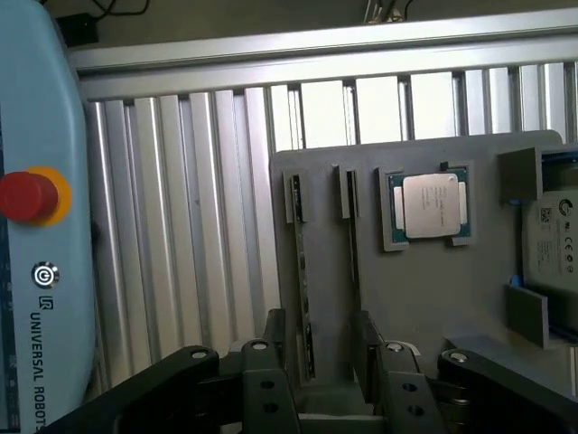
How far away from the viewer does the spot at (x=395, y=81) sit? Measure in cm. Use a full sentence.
The distance between the lens and the spot at (x=395, y=81) is 25.5 cm.
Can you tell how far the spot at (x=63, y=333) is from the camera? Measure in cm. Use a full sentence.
The distance from the camera to the spot at (x=63, y=333) is 22.4 cm.
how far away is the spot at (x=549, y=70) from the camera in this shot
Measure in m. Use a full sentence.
From the lens, the spot at (x=549, y=70) is about 0.254 m away.
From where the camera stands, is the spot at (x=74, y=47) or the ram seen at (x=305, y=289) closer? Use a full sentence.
Of the two, the spot at (x=74, y=47) and the ram seen at (x=305, y=289), the one nearest the camera is the ram seen at (x=305, y=289).
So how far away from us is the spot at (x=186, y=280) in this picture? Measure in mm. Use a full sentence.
The camera sees the spot at (x=186, y=280) at a depth of 263 mm.
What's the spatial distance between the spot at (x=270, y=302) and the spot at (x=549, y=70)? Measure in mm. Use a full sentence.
The segment joining the spot at (x=270, y=302) and the spot at (x=549, y=70) has a length of 263 mm.
